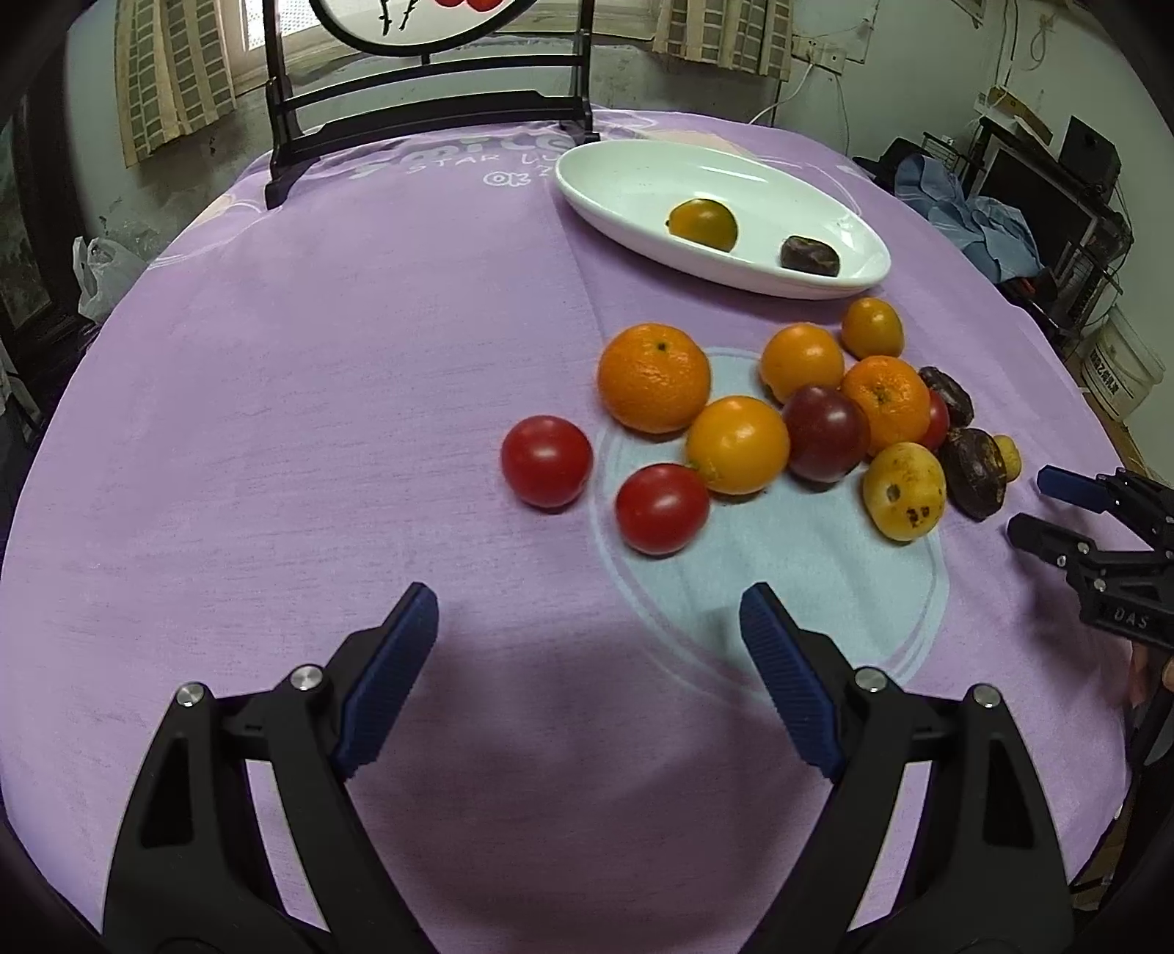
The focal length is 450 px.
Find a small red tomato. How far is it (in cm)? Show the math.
Pixel: (544, 452)
Edge pixels: (501, 446), (589, 476)
Span in pixels = √((589 − 501)² + (476 − 446)²) = 93 px
Physical span ≈ 3.0 cm
Depth = focal length × physical span / span in pixels = 450 × 3.0 / 93 = 14.5 cm
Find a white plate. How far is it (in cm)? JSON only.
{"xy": [625, 187], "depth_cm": 31.3}
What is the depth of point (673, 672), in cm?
12.4
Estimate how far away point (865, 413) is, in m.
0.160
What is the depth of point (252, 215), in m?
0.301
